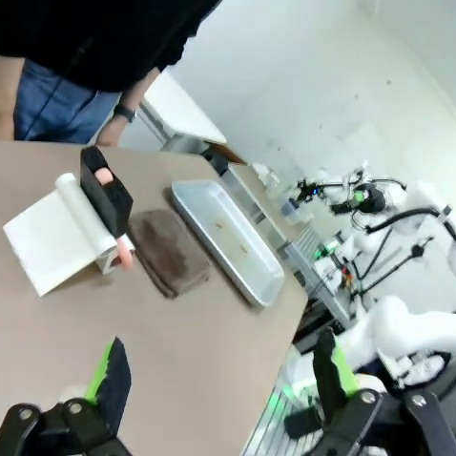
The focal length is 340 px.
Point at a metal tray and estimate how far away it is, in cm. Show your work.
Pixel: (203, 202)
Endpoints: (186, 181), (276, 296)
Apparent size = √((276 - 186)² + (296 - 181)²) = 146 px
True size ≈ 36.9 cm
Distance = focal length · true size / apparent size = 340 · 36.9 / 146 = 85.9 cm
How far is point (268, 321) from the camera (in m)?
0.775
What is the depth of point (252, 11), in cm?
274.9
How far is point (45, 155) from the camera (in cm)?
53.3
